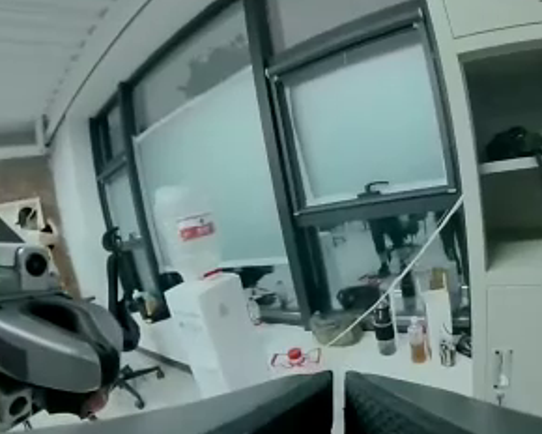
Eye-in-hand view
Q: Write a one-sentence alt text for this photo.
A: A tilted view past dark gripper jaws shows a room with a water dispenser, shaded windows and bottles by the sill.
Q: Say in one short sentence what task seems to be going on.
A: The gripper's jaws are closed or nearly so near a white surface with bottles on it, but the exact task isn't clear.
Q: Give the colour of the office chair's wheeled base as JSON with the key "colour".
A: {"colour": "black"}
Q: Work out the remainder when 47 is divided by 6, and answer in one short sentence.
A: The remainder is 5.
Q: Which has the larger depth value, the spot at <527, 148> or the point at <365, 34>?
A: The point at <365, 34>
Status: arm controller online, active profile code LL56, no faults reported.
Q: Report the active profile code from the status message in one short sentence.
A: The active profile code is LL56.
